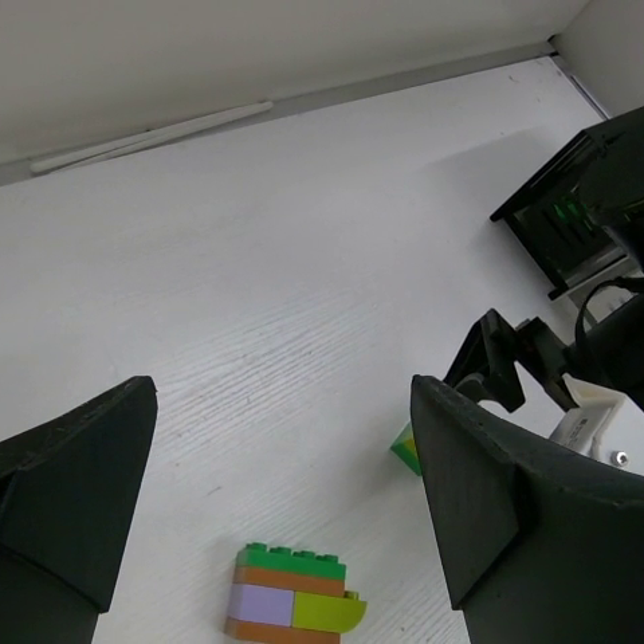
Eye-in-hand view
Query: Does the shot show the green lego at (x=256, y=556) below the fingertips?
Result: Yes.
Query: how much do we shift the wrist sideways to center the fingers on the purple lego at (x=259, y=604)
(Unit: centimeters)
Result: That's 1.8 centimeters to the left.
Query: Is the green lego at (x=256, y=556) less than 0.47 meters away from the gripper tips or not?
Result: Yes.
